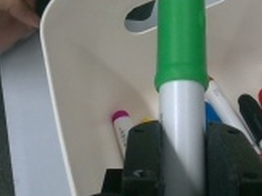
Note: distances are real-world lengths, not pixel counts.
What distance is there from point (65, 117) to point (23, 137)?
193 millimetres

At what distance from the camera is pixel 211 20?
27.0 centimetres

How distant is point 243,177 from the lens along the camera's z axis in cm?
7.2

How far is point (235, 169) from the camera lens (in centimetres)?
7.6

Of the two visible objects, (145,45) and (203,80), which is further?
(145,45)

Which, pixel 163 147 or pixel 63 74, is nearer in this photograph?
pixel 163 147

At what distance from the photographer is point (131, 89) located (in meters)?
0.301

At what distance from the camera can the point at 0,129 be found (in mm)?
1233

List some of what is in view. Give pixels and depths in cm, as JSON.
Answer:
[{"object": "green-capped marker", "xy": [180, 92], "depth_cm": 11.0}]

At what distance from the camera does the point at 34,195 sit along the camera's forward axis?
312mm

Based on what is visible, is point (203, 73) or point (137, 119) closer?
point (203, 73)

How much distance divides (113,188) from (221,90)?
0.758 feet

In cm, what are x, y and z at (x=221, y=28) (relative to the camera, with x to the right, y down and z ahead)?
(7.2, -5.5, 27.8)

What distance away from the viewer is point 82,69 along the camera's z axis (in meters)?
0.243

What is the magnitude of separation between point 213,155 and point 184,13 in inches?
2.32

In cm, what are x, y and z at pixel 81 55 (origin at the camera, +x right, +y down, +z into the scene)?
(-3.3, -2.8, 24.2)

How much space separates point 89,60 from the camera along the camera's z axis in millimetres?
252
